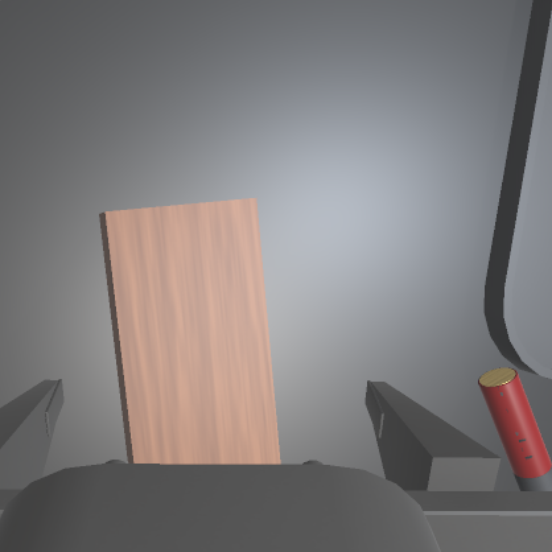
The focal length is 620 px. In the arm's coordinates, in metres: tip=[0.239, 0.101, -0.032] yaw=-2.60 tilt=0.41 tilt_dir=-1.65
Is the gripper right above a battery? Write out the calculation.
Battery: pixel (518, 431)
Spot straight below the gripper: (196, 371)
Error right in the picture ~ 0.124 m
Error up in the picture ~ -0.032 m
Picture right, in the arm's axes = (cos(yaw), sin(yaw)) = (cos(-2.60), sin(-2.60)) = (-0.857, -0.516)
Picture up, in the arm's axes = (-sin(yaw), cos(yaw)) = (0.516, -0.857)
Move = error right * picture right + error up * picture up = 0.124 * (-0.857, -0.516) + (-0.032) * (0.516, -0.857) = (-0.123, -0.037) m
Goal = tip + move = (0.239, 0.101) + (-0.123, -0.037) = (0.116, 0.064) m
Length of the move = sqrt((-0.123)**2 + (-0.037)**2) = 0.128 m
Lined up (within 0.02 m)? 0.128 >= 0.02, so no
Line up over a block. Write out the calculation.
Block: pixel (192, 333)
Spot straight below the gripper: (196, 371)
Error right in the picture ~ -0.001 m
Error up in the picture ~ 0.011 m
Picture right, in the arm's axes = (cos(yaw), sin(yaw)) = (cos(-2.60), sin(-2.60)) = (-0.857, -0.516)
Picture up, in the arm's axes = (-sin(yaw), cos(yaw)) = (0.516, -0.857)
Move = error right * picture right + error up * picture up = -0.001 * (-0.857, -0.516) + 0.011 * (0.516, -0.857) = (0.007, -0.009) m
Goal = tip + move = (0.239, 0.101) + (0.007, -0.009) = (0.246, 0.092) m
Length of the move = sqrt(0.007**2 + (-0.009)**2) = 0.011 m
Lined up before the move (within 0.02 m)? 0.011 < 0.02, so yes
